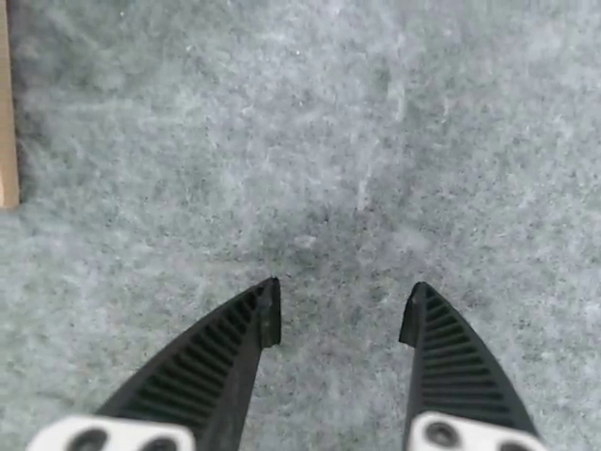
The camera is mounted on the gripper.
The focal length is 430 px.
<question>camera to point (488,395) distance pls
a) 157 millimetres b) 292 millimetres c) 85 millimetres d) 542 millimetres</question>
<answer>c</answer>
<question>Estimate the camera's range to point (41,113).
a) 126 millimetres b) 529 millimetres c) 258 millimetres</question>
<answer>a</answer>
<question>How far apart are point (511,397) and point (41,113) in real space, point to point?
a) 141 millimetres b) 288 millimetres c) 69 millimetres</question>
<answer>a</answer>
